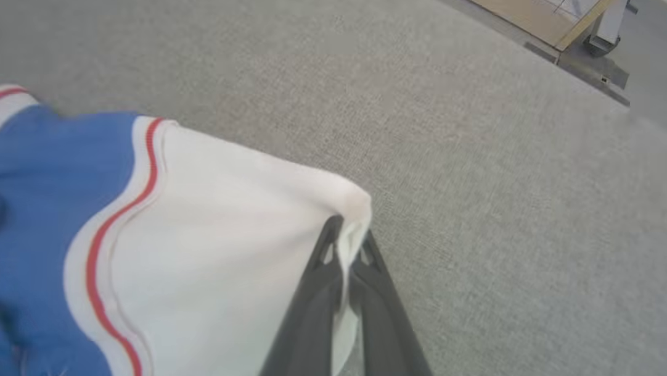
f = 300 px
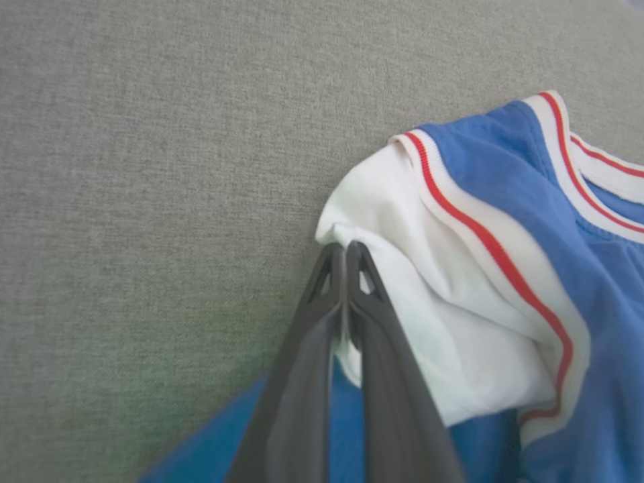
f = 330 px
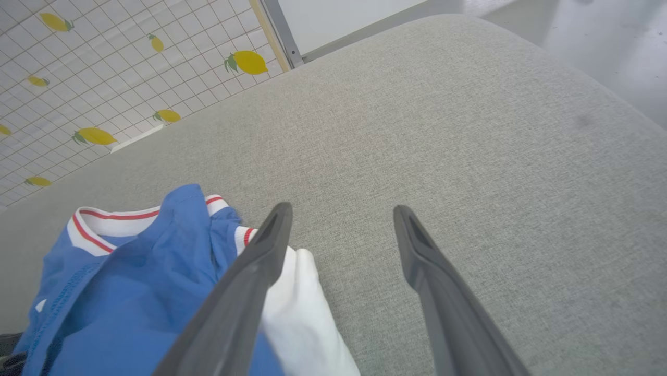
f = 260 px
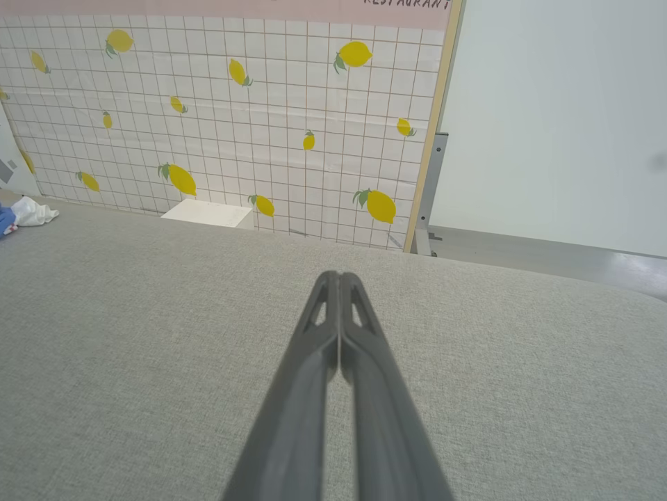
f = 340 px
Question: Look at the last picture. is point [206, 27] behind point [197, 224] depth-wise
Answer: yes

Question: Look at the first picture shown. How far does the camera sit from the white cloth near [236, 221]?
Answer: From where the picture was taken, the white cloth near [236, 221] is about 131 millimeters away.

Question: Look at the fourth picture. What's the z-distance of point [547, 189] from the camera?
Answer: The estimated depth of point [547, 189] from the camera is 1014 millimeters.

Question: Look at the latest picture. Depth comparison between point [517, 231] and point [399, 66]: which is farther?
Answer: Of point [517, 231] and point [399, 66], the more distant from the viewpoint is point [517, 231].

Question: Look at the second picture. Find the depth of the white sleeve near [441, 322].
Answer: The range from the camera to the white sleeve near [441, 322] is 115 millimeters.

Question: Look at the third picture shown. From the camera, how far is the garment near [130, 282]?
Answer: The estimated depth of the garment near [130, 282] from the camera is 189 millimeters.

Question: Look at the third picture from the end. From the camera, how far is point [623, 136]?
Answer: Point [623, 136] lies at roughly 192 millimeters from the camera.

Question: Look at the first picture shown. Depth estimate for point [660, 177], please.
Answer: Point [660, 177] has a depth from the camera of 178 millimeters.

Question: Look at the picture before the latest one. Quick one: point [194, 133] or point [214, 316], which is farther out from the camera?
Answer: Of point [214, 316] and point [194, 133], the more distant from the viewpoint is point [194, 133].

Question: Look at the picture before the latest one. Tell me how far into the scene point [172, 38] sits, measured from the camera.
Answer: The estimated depth of point [172, 38] from the camera is 705 millimeters.

